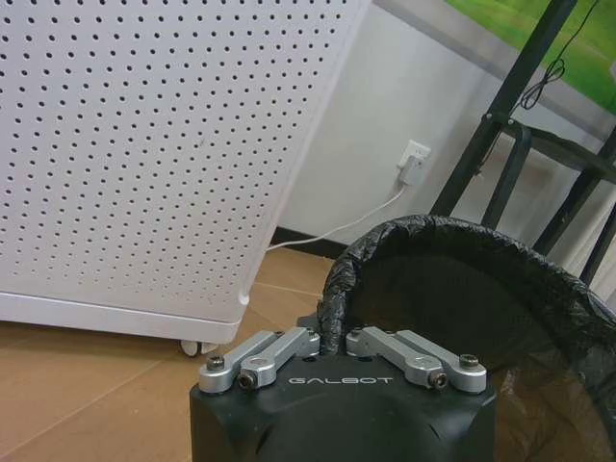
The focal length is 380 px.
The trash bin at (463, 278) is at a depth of 11.1 inches.
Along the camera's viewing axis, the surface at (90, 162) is 16.5 inches out.
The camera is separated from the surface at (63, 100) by 15.3 inches.
